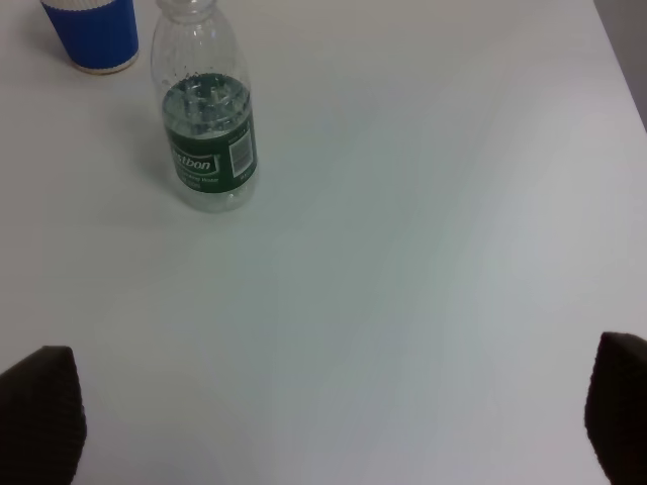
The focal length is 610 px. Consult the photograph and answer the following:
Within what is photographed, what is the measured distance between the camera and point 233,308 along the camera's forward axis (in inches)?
15.77

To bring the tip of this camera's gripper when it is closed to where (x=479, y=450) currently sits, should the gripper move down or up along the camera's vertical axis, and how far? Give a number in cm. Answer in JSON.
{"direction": "down", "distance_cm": 8.5}

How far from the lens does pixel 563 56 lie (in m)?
0.57

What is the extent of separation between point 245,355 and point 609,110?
14.77 inches

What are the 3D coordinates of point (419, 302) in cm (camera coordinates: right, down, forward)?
(6.5, 3.8, 40.6)

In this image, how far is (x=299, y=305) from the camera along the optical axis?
1.322ft

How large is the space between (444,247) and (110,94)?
0.31 metres

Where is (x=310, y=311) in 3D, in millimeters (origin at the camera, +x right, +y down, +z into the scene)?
(-7, 43, 400)

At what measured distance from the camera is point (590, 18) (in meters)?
0.61

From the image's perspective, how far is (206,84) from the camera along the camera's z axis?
0.36m

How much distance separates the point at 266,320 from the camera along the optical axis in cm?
39.5

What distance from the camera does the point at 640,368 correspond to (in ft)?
0.34

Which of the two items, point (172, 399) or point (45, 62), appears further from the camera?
point (45, 62)

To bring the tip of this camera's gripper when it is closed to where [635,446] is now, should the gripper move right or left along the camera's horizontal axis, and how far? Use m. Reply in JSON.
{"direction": "right", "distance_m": 0.050}

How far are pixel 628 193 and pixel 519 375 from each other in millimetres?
188

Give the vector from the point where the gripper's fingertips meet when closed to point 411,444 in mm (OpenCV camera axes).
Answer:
(47, 82, 230)

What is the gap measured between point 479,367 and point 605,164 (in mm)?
217

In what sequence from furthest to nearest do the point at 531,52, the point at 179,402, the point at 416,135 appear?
1. the point at 531,52
2. the point at 416,135
3. the point at 179,402

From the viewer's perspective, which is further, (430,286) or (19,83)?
(19,83)

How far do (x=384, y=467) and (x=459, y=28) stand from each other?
1.407 feet

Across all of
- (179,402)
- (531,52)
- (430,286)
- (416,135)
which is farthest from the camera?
(531,52)

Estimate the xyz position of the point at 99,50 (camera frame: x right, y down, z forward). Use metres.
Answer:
(-0.185, -0.164, 0.515)

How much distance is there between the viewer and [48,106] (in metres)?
0.52

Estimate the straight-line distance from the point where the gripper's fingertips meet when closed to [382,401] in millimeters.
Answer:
255

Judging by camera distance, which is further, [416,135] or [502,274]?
[416,135]

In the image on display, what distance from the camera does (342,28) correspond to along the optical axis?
0.59 meters

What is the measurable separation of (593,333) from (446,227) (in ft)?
0.39
